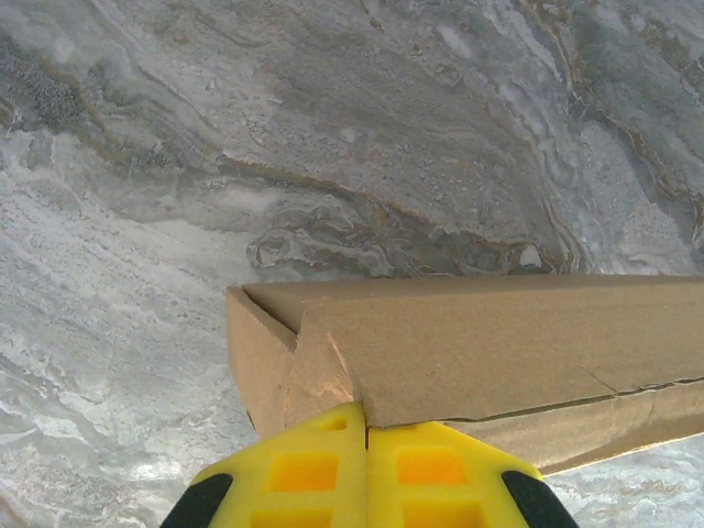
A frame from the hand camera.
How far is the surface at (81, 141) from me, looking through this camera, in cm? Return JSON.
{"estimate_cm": 25.5}

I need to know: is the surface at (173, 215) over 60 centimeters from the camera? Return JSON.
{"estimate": false}

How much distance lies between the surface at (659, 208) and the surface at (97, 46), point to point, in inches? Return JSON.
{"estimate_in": 18.3}

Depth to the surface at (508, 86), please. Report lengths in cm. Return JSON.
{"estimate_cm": 34.2}

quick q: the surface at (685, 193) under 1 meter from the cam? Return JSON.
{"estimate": true}

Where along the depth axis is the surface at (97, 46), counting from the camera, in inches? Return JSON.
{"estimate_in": 10.1}

